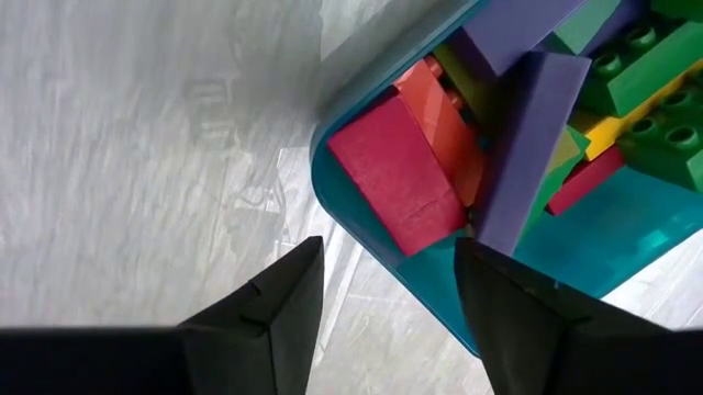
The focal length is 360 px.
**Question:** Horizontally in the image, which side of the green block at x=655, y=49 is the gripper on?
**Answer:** Left

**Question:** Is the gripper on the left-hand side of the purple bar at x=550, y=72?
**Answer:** Yes

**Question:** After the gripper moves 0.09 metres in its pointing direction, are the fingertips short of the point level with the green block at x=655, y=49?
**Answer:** No

